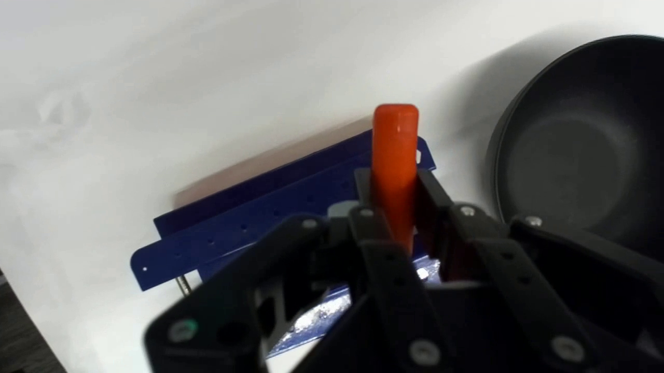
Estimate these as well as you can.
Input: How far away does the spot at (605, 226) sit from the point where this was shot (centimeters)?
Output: I'd estimate 30.1 cm.
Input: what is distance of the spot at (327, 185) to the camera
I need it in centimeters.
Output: I'd estimate 23.0 cm.
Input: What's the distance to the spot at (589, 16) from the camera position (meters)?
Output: The spot at (589, 16) sits about 0.293 m away.
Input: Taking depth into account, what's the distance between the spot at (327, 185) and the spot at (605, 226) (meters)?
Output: Close to 0.232 m.
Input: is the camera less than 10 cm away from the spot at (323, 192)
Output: No.
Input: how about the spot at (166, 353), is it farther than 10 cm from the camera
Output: No.
